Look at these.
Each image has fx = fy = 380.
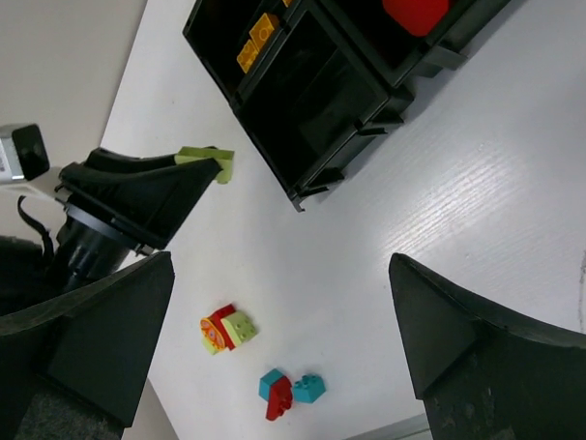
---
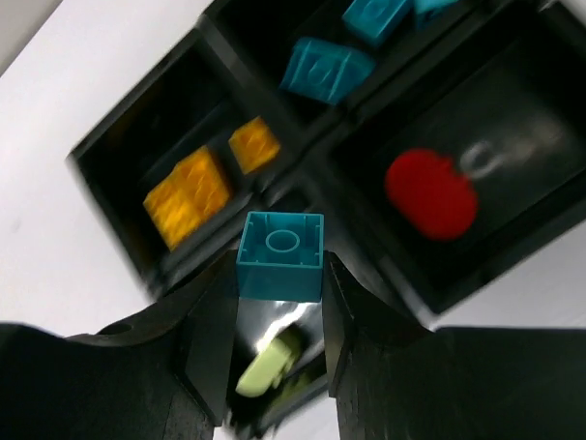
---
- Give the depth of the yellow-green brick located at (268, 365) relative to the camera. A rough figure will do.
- Looks like 28cm.
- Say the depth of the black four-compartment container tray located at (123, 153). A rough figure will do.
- Depth: 30cm.
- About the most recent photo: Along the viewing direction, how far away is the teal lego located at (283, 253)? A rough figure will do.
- It's about 14cm away.
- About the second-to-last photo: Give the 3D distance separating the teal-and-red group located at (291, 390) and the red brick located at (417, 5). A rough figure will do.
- Around 47cm, point to point.
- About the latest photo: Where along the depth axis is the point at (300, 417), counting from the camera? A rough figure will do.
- Roughly 31cm.
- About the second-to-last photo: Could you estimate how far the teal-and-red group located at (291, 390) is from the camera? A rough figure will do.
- I'd say 51cm.
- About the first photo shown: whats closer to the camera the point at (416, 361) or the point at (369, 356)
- the point at (416, 361)
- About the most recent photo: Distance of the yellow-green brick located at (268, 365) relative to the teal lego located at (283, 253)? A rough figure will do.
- Around 17cm, point to point.
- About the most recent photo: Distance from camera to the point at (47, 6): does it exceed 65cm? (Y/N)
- N
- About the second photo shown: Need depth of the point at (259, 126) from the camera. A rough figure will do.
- Roughly 23cm from the viewpoint.
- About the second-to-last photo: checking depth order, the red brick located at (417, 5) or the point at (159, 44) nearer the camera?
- The nearer one is the red brick located at (417, 5).
